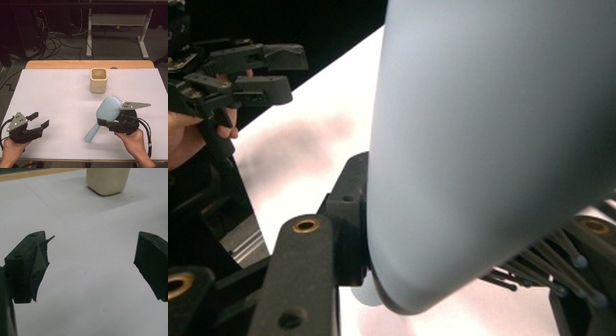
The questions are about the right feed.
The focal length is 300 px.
depth of the surface at [350, 80]
A rough figure will do. About 442 mm
Between the surface at [273, 212] and the surface at [350, 80], what's the distance? A rough figure will do. About 219 mm
Measure the surface at [201, 56] to the surface at [218, 118], straight line. A rough figure will do. About 56 mm
What distance separates the surface at [218, 118] from the camera? A rough figure will do. About 302 mm
Checking: how far is the surface at [591, 239] from my camera right now? A rough figure will do. About 64 mm
